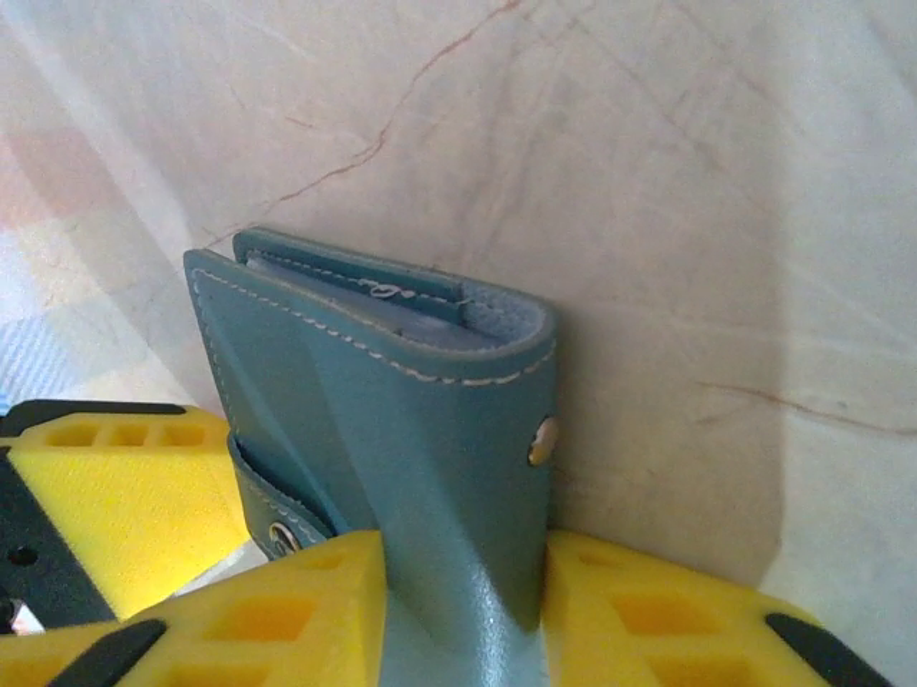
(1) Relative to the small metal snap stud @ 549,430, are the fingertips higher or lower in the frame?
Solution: lower
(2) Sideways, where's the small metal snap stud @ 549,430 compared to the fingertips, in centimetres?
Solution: right: 1.1
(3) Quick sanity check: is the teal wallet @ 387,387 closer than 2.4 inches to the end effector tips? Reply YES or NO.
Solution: YES
